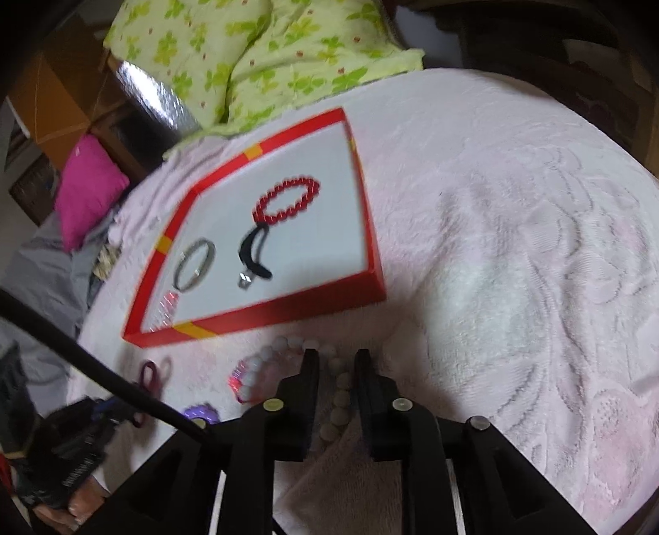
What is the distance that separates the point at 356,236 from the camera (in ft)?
0.566

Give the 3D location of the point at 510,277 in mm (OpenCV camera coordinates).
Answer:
(100, 3, 115)

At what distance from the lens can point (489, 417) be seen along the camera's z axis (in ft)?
0.267

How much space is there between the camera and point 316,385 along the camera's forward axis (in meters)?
0.094

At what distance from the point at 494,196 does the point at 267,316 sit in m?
0.179

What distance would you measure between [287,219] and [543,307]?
7.79 inches

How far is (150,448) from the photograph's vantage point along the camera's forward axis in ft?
0.469

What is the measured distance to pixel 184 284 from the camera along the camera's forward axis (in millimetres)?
235

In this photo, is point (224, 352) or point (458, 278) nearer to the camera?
point (458, 278)

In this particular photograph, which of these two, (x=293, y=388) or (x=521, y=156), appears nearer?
(x=293, y=388)

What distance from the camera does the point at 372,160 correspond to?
0.768 feet

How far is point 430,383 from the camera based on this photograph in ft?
0.337

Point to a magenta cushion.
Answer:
[86,188]

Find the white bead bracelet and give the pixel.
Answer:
(339, 391)

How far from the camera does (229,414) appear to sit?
13.4cm

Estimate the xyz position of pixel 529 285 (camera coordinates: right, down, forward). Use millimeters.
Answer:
(109, 7, 108)

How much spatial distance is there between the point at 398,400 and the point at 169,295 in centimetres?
25.0

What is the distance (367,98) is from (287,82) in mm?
364

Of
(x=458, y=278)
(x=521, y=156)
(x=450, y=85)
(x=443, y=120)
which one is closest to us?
(x=458, y=278)
